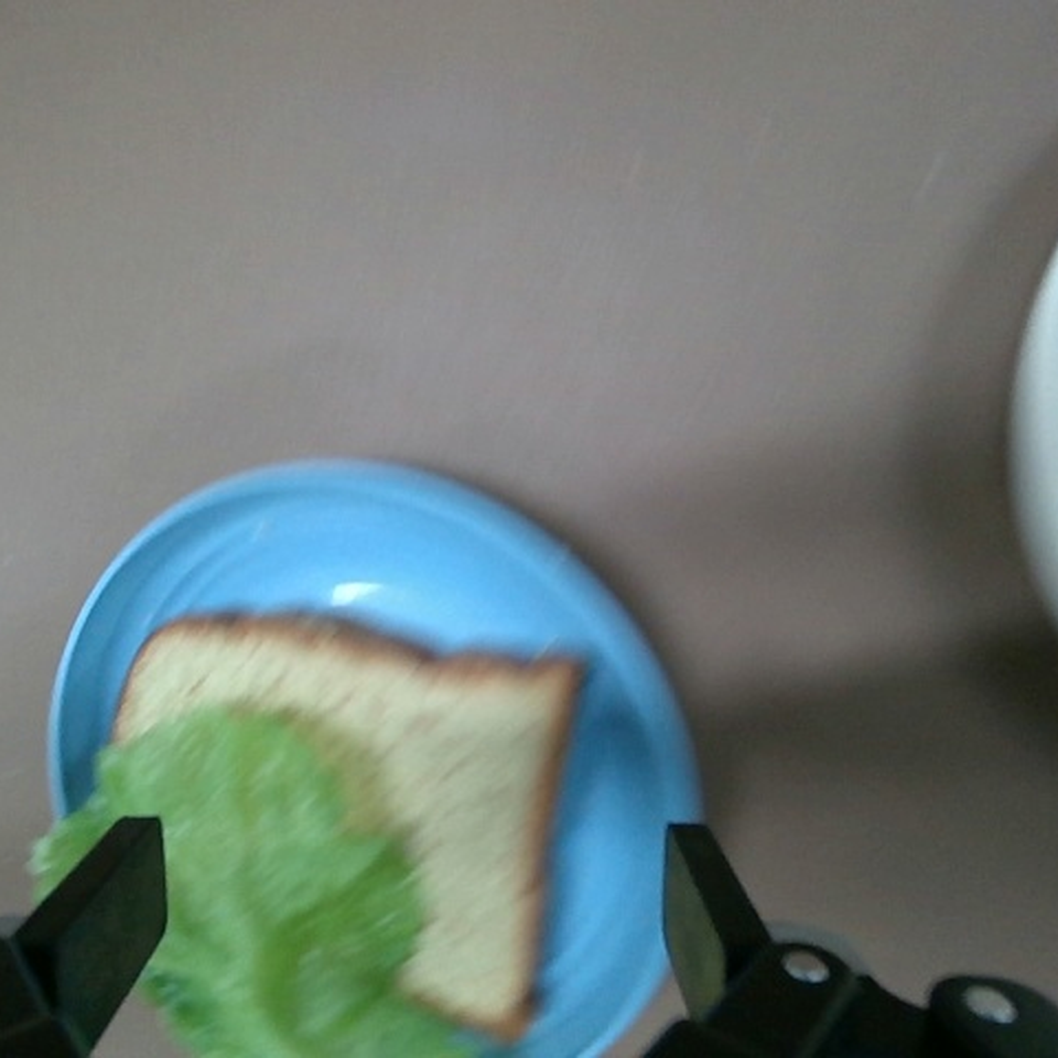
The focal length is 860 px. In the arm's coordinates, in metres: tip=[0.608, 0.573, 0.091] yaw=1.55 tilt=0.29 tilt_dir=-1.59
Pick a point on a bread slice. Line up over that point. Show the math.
Bread slice: pixel (466, 732)
Going straight down, the gripper lands at: (510, 725)
Offset right in the image ≈ -0.013 m
Offset up in the image ≈ -0.003 m
Image right, in the arm's axes = (cos(yaw), sin(yaw)) = (cos(1.55), sin(1.55)) = (0.021, 1.000)
Image up, in the arm's axes = (-sin(yaw), cos(yaw)) = (-1.000, 0.021)
Move = offset right × image right + offset up × image up = -0.013 × (0.021, 1.000) + (-0.003) × (-1.000, 0.021) = (0.003, -0.013) m
New position = tip + move = (0.608, 0.573) + (0.003, -0.013) = (0.611, 0.560) m
Length of the move = √(0.003² + (-0.013)²) = 0.013 m
Lined up before moving (within 0.02 m)? 0.013 < 0.02, so yes
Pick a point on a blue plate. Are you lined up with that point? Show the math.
Blue plate: pixel (397, 549)
Going straight down, the gripper lands at: (510, 725)
Offset right in the image ≈ -0.036 m
Offset up in the image ≈ 0.045 m
Image right, in the arm's axes = (cos(yaw), sin(yaw)) = (cos(1.55), sin(1.55)) = (0.021, 1.000)
Image up, in the arm's axes = (-sin(yaw), cos(yaw)) = (-1.000, 0.021)
Move = offset right × image right + offset up × image up = -0.036 × (0.021, 1.000) + 0.045 × (-1.000, 0.021) = (-0.046, -0.035) m
New position = tip + move = (0.608, 0.573) + (-0.046, -0.035) = (0.562, 0.538) m
Length of the move = √((-0.046)² + (-0.035)²) = 0.058 m
Lined up (within 0.02 m)? 0.058 ≥ 0.02, so no
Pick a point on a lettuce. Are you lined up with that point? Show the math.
Lettuce: pixel (285, 948)
Going straight down, the gripper lands at: (510, 725)
Offset right in the image ≈ -0.059 m
Offset up in the image ≈ -0.061 m
Image right, in the arm's axes = (cos(yaw), sin(yaw)) = (cos(1.55), sin(1.55)) = (0.021, 1.000)
Image up, in the arm's axes = (-sin(yaw), cos(yaw)) = (-1.000, 0.021)
Move = offset right × image right + offset up × image up = -0.059 × (0.021, 1.000) + (-0.061) × (-1.000, 0.021) = (0.060, -0.060) m
New position = tip + move = (0.608, 0.573) + (0.060, -0.060) = (0.668, 0.513) m
Length of the move = √(0.060² + (-0.060)²) = 0.085 m
Lined up (within 0.02 m)? 0.085 ≥ 0.02, so no
